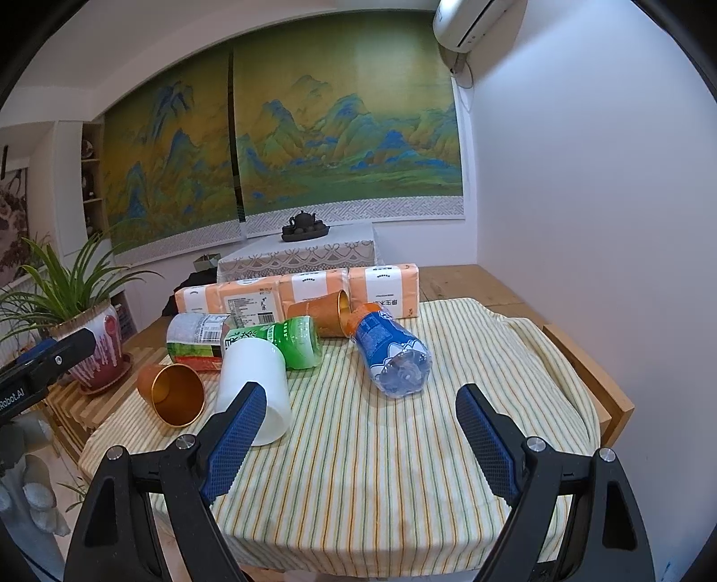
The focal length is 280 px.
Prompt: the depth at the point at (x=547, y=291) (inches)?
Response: Maybe 39.6 inches.

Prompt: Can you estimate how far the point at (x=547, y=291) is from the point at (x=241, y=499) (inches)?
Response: Estimated: 49.7 inches.

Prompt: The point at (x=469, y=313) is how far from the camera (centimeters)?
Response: It's roughly 45.5 centimeters from the lens.

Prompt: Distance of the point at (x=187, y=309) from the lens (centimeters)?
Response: Around 46.2 centimeters.

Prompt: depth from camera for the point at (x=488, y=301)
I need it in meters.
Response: Roughly 1.273 meters from the viewpoint.

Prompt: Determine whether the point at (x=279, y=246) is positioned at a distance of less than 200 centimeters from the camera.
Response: yes

